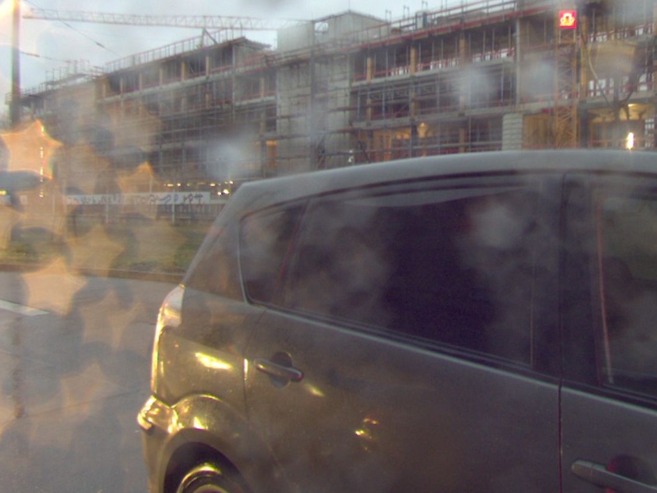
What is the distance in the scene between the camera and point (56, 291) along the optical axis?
1151 cm

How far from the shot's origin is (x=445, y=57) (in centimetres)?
6235

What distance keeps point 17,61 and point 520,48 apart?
3626 cm

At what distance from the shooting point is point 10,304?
10.3 m

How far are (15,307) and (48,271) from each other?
178 inches

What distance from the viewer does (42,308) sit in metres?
9.96

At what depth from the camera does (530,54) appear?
52316 millimetres

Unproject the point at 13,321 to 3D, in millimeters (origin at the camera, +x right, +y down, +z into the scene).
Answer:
(-3836, 863, 9139)

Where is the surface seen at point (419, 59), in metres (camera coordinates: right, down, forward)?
(7.91, -15.66, 58.64)

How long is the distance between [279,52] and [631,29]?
66325 millimetres

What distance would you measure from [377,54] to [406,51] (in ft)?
9.38

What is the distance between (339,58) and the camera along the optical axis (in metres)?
65.2

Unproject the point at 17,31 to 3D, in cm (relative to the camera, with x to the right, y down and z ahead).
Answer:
(-1213, -826, 2823)

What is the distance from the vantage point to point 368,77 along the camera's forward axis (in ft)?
207

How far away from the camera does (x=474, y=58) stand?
54434 millimetres

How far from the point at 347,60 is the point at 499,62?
57.7 ft

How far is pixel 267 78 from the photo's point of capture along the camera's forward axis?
248 feet

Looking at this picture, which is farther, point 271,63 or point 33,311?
point 271,63

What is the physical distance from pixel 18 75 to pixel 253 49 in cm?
5378
